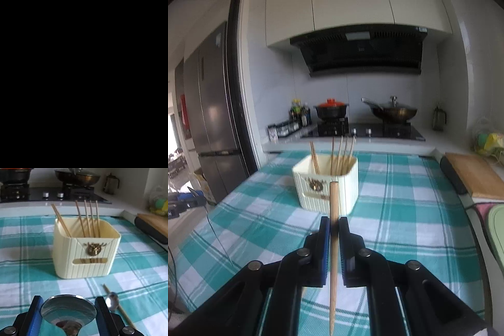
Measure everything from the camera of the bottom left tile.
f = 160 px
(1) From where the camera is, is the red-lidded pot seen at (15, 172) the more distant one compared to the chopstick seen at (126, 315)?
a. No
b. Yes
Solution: b
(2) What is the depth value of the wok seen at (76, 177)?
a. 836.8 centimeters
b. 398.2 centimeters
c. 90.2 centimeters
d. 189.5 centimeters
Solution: c
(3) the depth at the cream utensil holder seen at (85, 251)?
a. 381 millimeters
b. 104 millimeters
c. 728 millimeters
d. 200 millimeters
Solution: a
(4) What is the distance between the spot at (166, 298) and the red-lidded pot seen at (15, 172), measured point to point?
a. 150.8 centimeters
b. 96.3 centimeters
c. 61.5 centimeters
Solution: b
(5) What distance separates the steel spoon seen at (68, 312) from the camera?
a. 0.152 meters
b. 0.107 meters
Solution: b
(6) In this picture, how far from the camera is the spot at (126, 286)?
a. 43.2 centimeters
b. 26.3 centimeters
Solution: a
